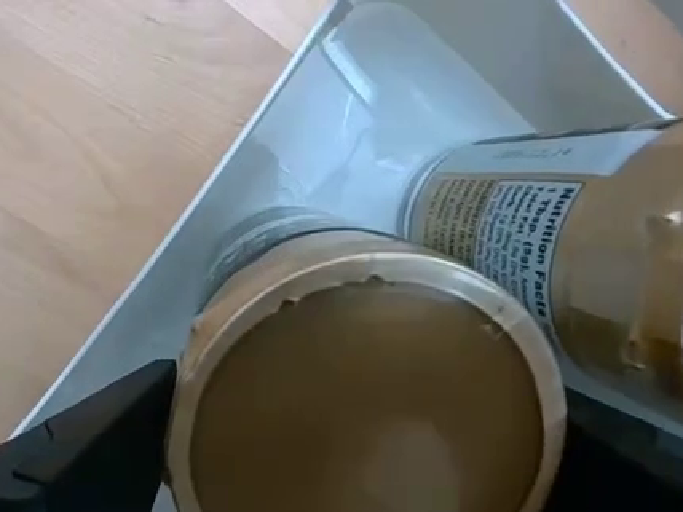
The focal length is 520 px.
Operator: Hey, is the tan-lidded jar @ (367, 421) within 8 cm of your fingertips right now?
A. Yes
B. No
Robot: A. Yes
